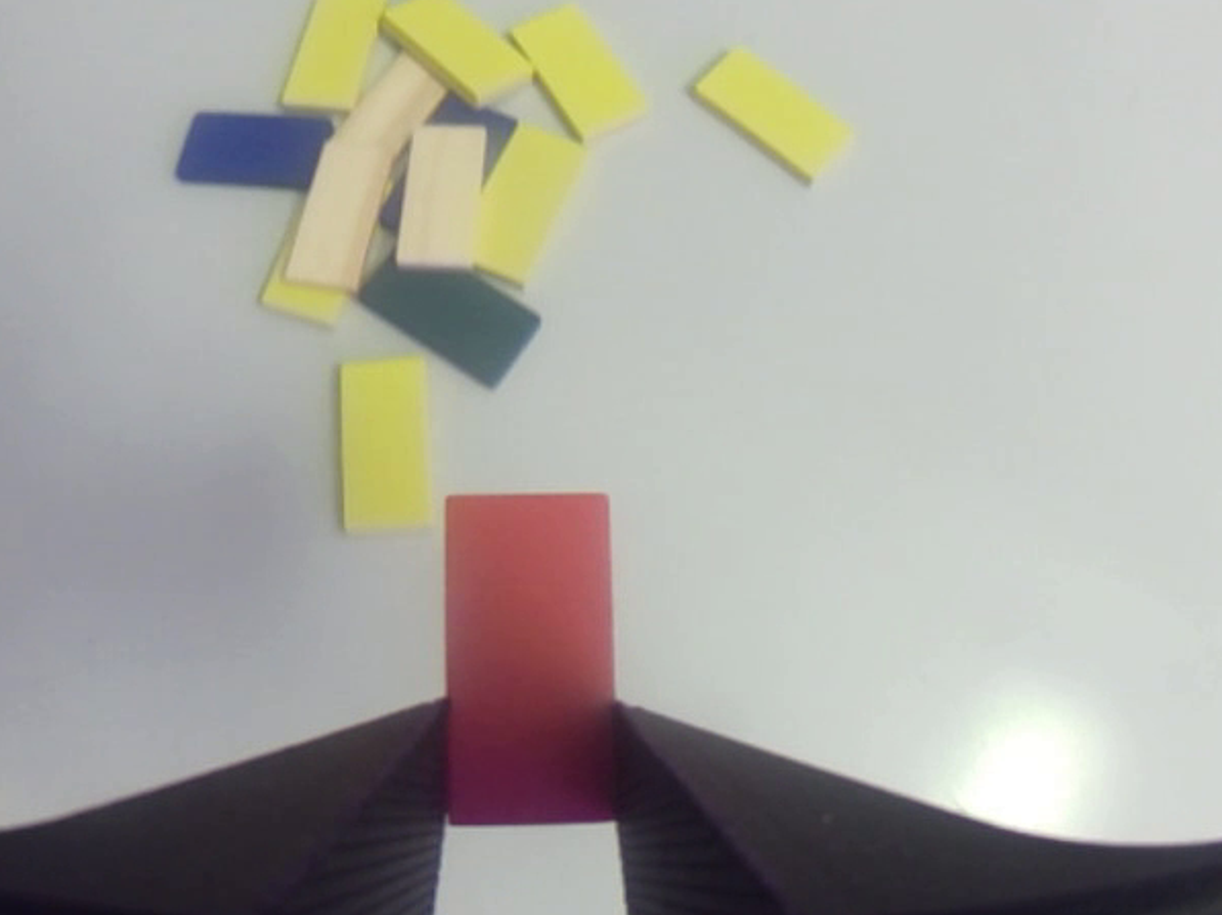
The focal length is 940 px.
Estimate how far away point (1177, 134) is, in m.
0.243
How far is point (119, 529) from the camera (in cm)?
22.7
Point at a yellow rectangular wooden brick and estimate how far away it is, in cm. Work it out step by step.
Position in the image: (383, 381)
Edges: (382, 359), (388, 529)
Size in the image = sqrt((388 - 382)^2 + (529 - 359)^2) = 170 px
Actual size ≈ 4.2 cm
Depth = focal length * actual size / size in the image = 940 * 4.2 / 170 = 23.2 cm
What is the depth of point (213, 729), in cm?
21.9
